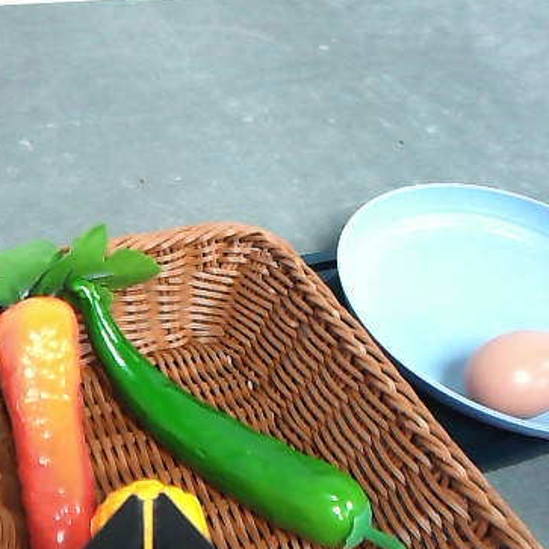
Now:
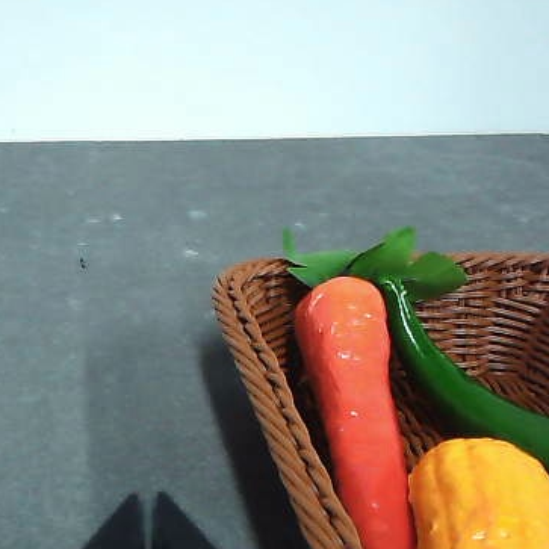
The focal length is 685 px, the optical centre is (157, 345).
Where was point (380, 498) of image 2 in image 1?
[64, 547]
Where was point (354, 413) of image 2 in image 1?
[41, 460]
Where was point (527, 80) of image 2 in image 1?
out of view
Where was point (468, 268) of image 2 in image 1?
[165, 249]
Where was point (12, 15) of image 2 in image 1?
out of view
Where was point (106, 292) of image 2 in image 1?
out of view
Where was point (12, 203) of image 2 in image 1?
out of view
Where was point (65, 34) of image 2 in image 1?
out of view
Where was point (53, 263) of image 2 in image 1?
out of view
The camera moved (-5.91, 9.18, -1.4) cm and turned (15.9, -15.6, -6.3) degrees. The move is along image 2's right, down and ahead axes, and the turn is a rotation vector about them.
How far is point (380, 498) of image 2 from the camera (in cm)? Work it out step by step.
Same point in image 1: (64, 547)
Lens distortion: small
Corrected for the turn = (64, 547) rotated by (-15.9, 15.6, 6.3) degrees = (217, 775)
Parallax in y = 775 - 498 = 277 px
Pixels from centre = 775 - 345 = 430 px
Depth = (focal length · move down - pixels from centre · move ahead) / parallax = (685 · 9.18 - 430 · (-1.4)) / 277 = (6288.3 - (-602)) / 277 = 6890.3 / 277 = 24.9 cm
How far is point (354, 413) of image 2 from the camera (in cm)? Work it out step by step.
Same point in image 1: (41, 460)
Lens distortion: small
Corrected for the turn = (41, 460) rotated by (-15.9, 15.6, 6.3) degrees = (204, 664)
Parallax in y = 664 - 413 = 251 px
Pixels from centre = 664 - 345 = 319 px
Depth = (focal length · move down - pixels from centre · move ahead) / parallax = (685 · 9.18 - 319 · (-1.4)) / 251 = (6288.3 - (-446.6)) / 251 = 6734.9 / 251 = 26.8 cm
